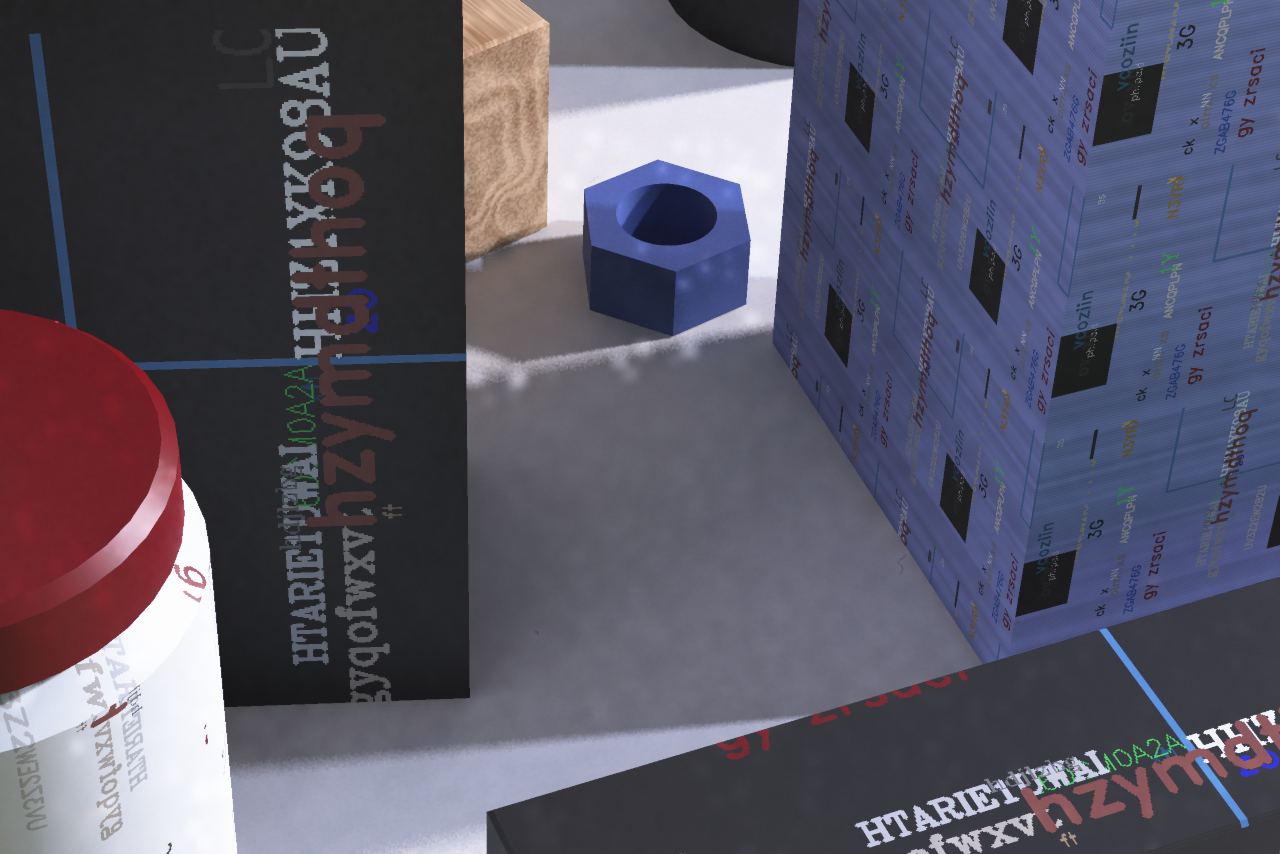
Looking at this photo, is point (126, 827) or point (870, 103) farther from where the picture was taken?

Point (870, 103)

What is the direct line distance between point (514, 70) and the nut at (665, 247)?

46 millimetres

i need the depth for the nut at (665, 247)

594 millimetres

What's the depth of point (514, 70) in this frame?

591 millimetres

